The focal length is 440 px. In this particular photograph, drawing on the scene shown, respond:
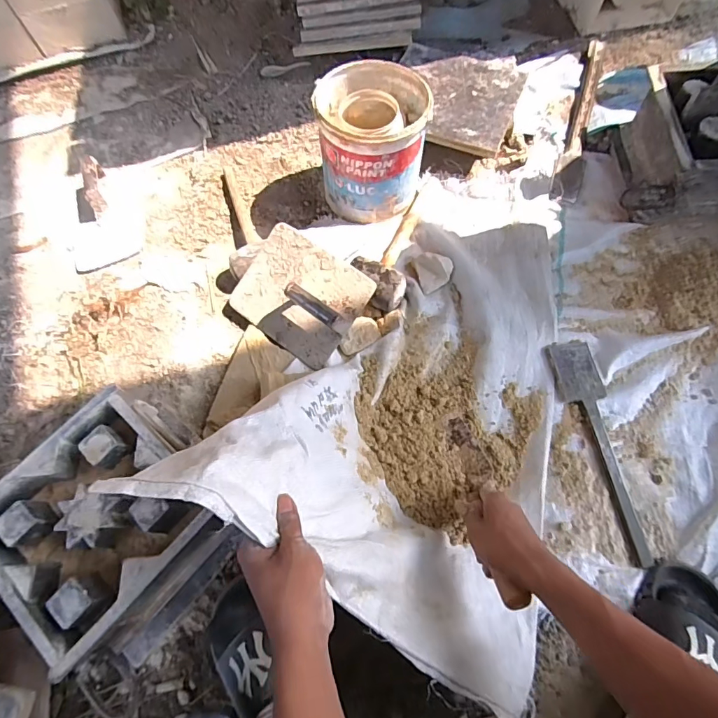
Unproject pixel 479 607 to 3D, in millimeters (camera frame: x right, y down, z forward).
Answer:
(146, 300, 528)

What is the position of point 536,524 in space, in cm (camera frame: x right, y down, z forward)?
(24.0, 22.4, 59.2)

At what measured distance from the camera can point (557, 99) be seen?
0.891 m

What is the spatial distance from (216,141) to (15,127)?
0.511 meters

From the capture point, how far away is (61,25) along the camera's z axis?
40.93 inches

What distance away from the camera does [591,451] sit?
25.02 inches

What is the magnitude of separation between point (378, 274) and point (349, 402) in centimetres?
21.7

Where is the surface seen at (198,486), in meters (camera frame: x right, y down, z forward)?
(-0.129, 0.103, 0.352)

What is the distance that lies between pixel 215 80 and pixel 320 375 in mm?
827

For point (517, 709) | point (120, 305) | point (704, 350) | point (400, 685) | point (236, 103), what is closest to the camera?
point (517, 709)

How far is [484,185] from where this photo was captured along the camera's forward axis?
81.6cm

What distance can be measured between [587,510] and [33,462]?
73.0 centimetres

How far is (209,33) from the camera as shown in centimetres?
107.9

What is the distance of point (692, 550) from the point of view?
0.576 meters

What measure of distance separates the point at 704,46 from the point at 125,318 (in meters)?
1.274

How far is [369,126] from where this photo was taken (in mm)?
774

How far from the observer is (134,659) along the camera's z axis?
0.557 metres

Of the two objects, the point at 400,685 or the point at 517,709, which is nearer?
the point at 517,709

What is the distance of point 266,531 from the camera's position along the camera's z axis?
1.265 ft

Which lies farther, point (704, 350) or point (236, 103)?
point (236, 103)

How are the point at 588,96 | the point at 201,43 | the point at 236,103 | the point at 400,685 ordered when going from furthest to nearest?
the point at 201,43, the point at 236,103, the point at 588,96, the point at 400,685

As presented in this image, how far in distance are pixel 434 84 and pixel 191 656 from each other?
103.3cm
